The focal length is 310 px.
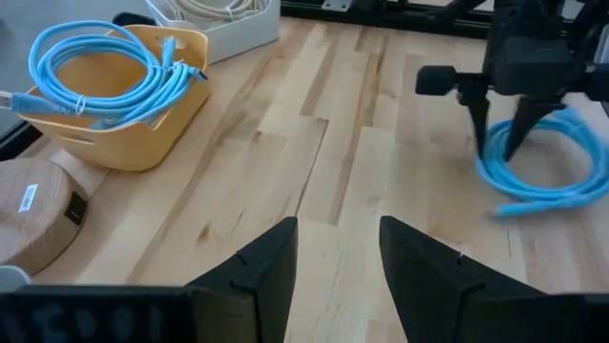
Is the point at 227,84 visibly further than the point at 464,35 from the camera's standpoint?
No

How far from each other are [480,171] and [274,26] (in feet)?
1.310

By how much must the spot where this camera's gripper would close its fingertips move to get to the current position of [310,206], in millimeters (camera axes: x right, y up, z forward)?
(-6, -15, 221)

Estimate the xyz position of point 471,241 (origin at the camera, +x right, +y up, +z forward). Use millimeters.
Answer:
(163, -66, 303)

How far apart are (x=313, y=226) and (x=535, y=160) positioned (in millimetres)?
279

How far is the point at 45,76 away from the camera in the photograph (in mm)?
333

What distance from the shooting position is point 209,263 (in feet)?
0.953

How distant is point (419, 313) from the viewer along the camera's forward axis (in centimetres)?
7.5

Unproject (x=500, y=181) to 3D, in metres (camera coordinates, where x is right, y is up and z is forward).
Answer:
(0.209, -0.008, 0.332)

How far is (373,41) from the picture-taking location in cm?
54.7

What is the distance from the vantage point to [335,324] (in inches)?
10.08

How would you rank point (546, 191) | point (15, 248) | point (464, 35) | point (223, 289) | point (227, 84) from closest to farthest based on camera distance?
point (223, 289), point (15, 248), point (546, 191), point (227, 84), point (464, 35)

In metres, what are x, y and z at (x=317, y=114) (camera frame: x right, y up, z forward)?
(0.014, 0.082, 0.423)

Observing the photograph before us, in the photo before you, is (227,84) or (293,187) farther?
(227,84)

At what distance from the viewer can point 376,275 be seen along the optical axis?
0.927 ft

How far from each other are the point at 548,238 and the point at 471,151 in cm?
12.5

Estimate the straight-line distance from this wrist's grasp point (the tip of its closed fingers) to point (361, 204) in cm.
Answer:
22.8

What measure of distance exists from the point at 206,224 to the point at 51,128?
183mm

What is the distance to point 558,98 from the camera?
293mm

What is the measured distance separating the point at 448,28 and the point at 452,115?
0.228 metres

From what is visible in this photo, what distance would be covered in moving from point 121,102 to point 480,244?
1.338 feet

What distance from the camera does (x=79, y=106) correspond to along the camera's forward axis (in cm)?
32.7

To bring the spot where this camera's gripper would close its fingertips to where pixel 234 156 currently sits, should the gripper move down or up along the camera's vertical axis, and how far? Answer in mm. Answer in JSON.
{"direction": "up", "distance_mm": 41}

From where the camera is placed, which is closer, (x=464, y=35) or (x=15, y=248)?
(x=15, y=248)

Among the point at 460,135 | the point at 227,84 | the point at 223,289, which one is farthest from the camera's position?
the point at 227,84

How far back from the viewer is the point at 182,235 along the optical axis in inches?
12.16

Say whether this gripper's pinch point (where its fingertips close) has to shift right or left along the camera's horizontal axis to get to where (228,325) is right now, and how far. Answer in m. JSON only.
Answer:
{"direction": "left", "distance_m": 0.023}
